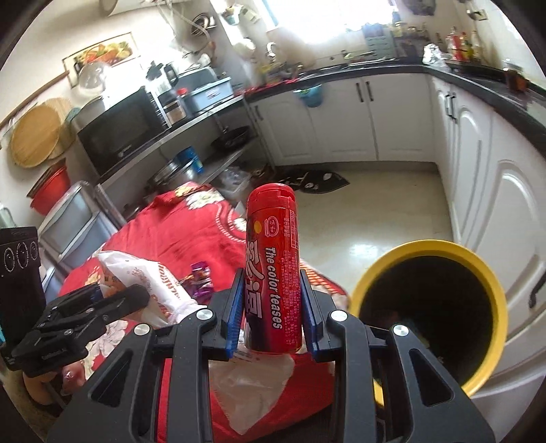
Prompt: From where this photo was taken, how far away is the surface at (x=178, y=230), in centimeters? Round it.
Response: roughly 48 centimeters

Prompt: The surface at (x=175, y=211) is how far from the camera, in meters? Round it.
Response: roughly 0.59 meters

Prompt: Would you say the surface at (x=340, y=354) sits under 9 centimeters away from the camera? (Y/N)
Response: Y

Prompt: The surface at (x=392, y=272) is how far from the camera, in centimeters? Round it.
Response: roughly 29 centimeters

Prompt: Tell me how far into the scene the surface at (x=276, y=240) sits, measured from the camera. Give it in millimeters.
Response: roughly 104 millimeters

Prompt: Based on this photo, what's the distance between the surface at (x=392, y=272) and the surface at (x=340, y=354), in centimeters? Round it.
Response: roughly 29 centimeters

